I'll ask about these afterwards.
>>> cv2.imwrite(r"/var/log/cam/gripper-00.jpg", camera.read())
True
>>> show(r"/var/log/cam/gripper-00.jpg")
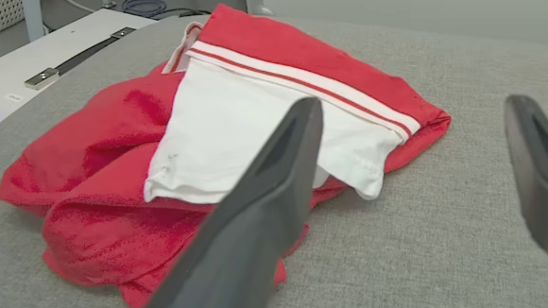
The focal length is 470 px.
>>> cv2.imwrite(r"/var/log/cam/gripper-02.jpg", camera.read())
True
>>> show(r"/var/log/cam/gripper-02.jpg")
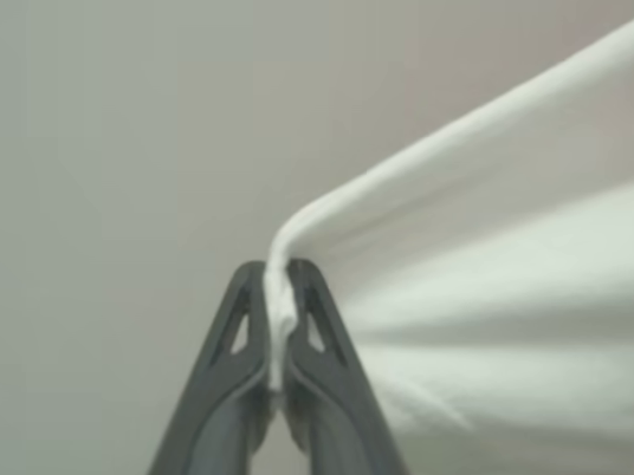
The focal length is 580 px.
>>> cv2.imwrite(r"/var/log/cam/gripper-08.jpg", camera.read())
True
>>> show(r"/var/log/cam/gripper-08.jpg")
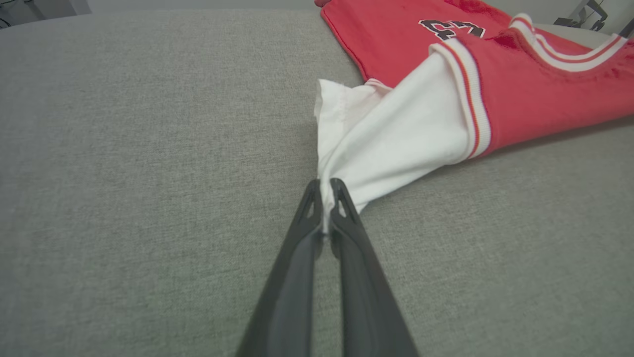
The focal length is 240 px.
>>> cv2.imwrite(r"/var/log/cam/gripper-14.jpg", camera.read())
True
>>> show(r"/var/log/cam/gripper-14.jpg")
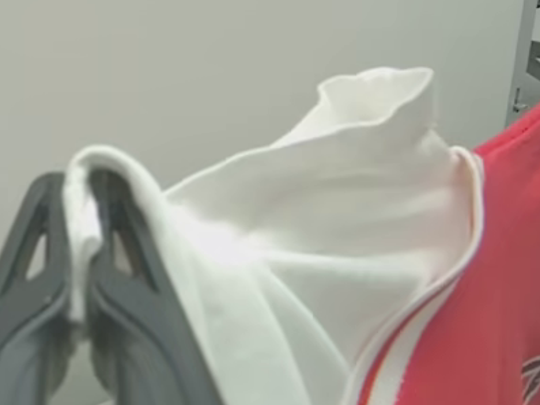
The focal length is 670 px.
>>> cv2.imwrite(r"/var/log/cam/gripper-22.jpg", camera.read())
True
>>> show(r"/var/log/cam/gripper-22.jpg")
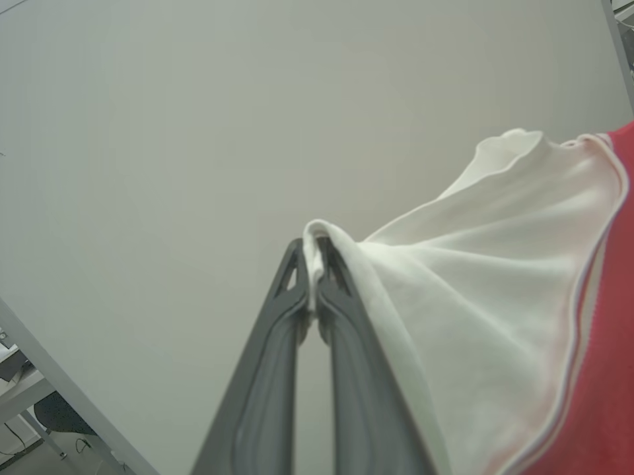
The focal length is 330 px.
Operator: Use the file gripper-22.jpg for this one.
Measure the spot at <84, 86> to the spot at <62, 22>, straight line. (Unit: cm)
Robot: Straight line: 7.4 cm.
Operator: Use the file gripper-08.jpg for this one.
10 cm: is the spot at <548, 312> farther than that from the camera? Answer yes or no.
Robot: Yes
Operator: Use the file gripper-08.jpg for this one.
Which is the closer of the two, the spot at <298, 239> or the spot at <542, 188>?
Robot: That would be the spot at <298, 239>.
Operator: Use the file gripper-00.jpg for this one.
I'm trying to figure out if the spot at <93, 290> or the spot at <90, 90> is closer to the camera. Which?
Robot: The spot at <93, 290>.
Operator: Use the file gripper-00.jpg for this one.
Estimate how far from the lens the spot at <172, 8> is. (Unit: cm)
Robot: Close to 139.2 cm.
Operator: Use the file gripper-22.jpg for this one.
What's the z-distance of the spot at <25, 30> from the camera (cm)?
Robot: Close to 32.1 cm.
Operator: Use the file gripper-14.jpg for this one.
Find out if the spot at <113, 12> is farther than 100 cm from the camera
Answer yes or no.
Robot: No
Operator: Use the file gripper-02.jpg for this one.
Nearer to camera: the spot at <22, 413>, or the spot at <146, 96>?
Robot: The spot at <146, 96> is closer to the camera.
